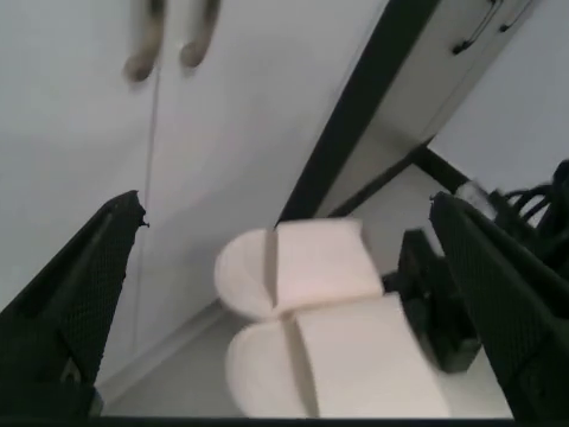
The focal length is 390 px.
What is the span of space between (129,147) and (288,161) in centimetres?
25.5

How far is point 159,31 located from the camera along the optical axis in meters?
0.227

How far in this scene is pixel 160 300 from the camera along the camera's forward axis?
40.9 cm

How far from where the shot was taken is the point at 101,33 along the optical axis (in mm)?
197

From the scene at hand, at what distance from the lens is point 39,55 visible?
17.6 centimetres

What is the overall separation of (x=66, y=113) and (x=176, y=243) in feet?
0.616

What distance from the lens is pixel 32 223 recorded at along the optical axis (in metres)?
0.221

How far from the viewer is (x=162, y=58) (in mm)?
241

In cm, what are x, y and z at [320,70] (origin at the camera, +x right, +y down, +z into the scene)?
(3.8, -15.5, 42.5)

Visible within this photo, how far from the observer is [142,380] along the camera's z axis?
2.074ft

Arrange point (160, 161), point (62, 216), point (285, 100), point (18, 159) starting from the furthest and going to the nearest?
point (285, 100) > point (160, 161) > point (62, 216) > point (18, 159)

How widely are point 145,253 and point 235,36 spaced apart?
196mm

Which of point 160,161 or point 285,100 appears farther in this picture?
point 285,100

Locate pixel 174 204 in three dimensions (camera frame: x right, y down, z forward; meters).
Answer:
(-0.097, -0.008, 0.335)

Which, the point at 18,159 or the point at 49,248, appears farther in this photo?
the point at 49,248

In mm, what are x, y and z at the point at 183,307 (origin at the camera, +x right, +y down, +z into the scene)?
(-127, 117, 470)

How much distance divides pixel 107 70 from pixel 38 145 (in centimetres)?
5.6

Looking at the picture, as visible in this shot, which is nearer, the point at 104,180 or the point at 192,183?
the point at 104,180

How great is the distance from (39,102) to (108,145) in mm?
55

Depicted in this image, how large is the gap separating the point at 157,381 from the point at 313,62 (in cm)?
56.5

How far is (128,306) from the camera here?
371 millimetres

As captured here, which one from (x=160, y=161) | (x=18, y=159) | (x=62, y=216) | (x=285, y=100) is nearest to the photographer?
(x=18, y=159)

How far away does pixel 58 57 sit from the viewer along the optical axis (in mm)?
184
